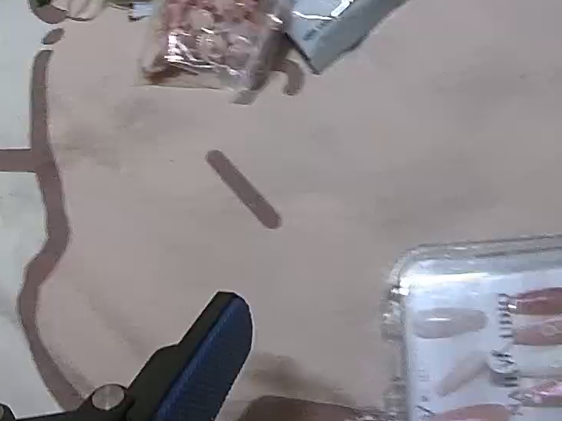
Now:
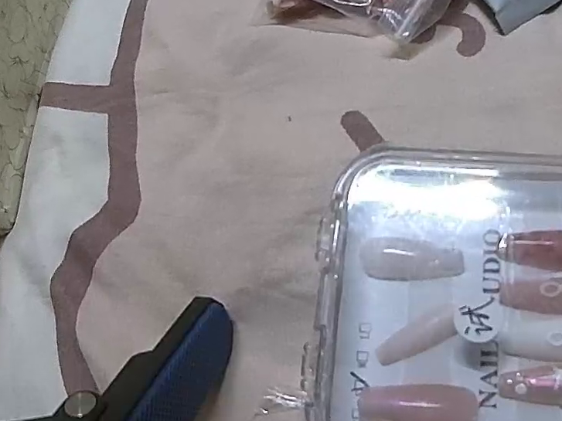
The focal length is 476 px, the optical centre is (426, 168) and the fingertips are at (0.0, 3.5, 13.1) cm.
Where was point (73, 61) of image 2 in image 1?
out of view
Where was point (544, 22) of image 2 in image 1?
[349, 59]
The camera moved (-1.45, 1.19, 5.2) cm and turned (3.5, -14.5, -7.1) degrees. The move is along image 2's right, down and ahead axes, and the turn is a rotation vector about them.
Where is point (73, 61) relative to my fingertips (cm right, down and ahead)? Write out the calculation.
Same point in image 1: out of view, so can't triangulate
Estimated depth ≈ 14.7 cm
Right of the camera ≈ -14.0 cm
Down from the camera ≈ -4.3 cm
From the fingertips = (right, down, depth) − fingertips = (-14.0, -4.3, 14.7) − (0.0, 3.5, 13.1) = (-14.0, -7.8, 1.6) cm
Between the fingers? no
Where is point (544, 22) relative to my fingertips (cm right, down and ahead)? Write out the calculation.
Same point in image 1: (349, 59)
Lens distortion: small
Corrected for the turn = (349, 59) rotated by (-3.5, 14.5, 7.1) degrees = (482, 89)
Disparity in y = 89 − 22 = 67 px
Pixels from centre = 89 − 168 = -79 px
Depth = (focal length × move down − pixels from centre × move ahead) ÷ disparity = (476 × 1.19 − (-79) × 5.2) ÷ 67 = (566.44 − (-410.8)) ÷ 67 = 977.24 ÷ 67 = 14.6 cm
Right of the camera ≈ 3.8 cm
Down from the camera ≈ -4.7 cm
From the fingertips = (right, down, depth) − fingertips = (3.8, -4.7, 14.6) − (0.0, 3.5, 13.1) = (3.8, -8.2, 1.5) cm
Between the fingers? no
